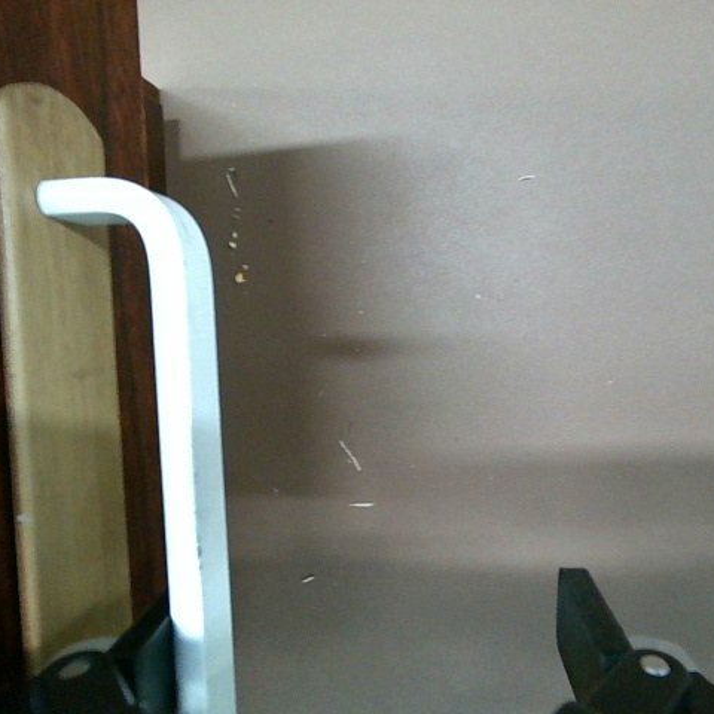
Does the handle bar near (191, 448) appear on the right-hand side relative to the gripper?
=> No.
